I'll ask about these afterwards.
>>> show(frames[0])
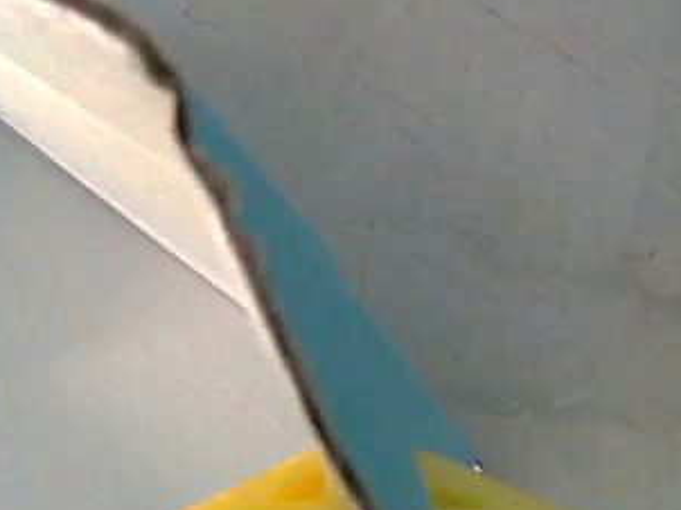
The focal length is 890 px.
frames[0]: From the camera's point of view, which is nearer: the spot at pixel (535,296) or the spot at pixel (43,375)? the spot at pixel (535,296)
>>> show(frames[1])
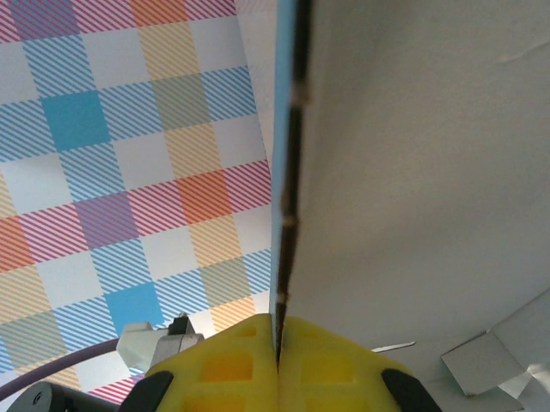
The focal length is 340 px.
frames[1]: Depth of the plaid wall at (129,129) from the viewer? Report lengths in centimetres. 58.1 centimeters
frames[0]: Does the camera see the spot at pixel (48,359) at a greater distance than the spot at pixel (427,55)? yes
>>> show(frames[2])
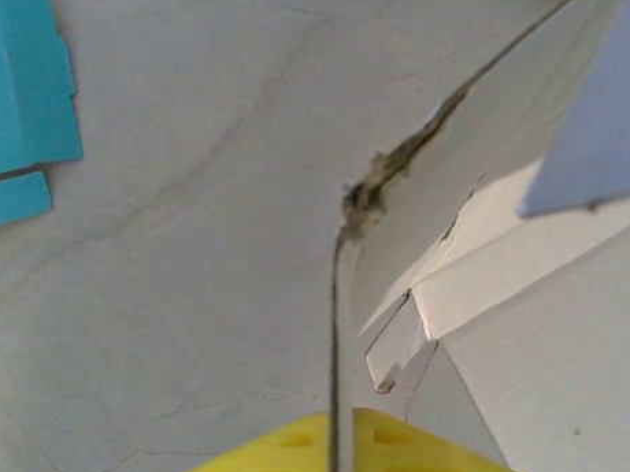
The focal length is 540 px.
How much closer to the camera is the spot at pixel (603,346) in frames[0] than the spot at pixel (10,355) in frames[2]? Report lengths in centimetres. 9.6 centimeters
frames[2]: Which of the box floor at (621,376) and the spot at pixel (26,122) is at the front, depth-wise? the box floor at (621,376)
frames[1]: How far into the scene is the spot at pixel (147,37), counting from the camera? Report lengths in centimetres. 56.7 centimeters
